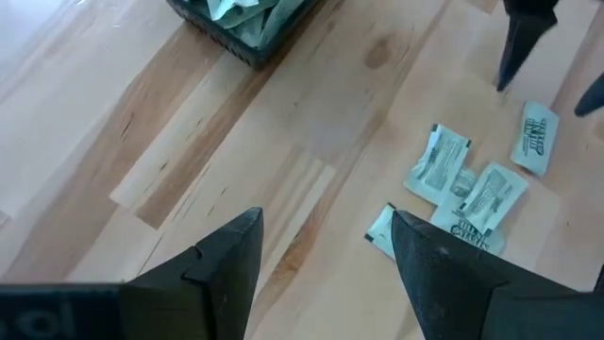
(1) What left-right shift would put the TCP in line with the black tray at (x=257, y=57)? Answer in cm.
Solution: I'd say 4.3 cm to the left.
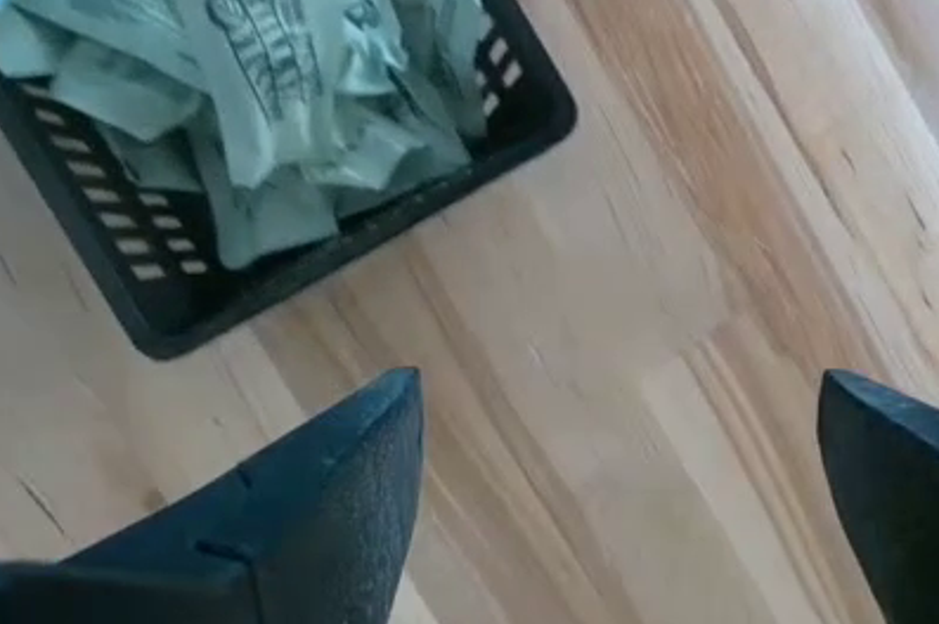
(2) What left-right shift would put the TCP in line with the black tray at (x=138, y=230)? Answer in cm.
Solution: I'd say 11.1 cm to the left.
